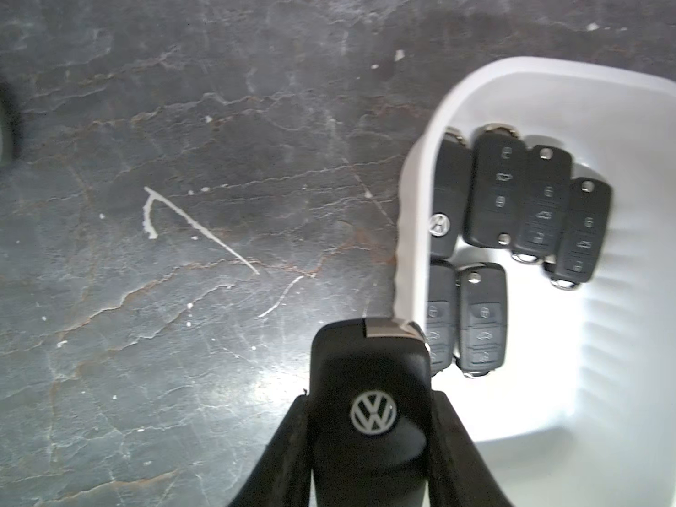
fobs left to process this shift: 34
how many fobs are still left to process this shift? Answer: 34 fobs
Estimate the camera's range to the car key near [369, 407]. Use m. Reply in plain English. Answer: The depth is 0.079 metres.
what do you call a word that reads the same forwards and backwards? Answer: It's called a palindrome.
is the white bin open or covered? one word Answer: open
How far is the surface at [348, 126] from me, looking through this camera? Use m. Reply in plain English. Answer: Its depth is about 0.174 metres.
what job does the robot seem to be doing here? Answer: sorting car keys
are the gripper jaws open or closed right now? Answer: The gripper is closed on the item it's holding.
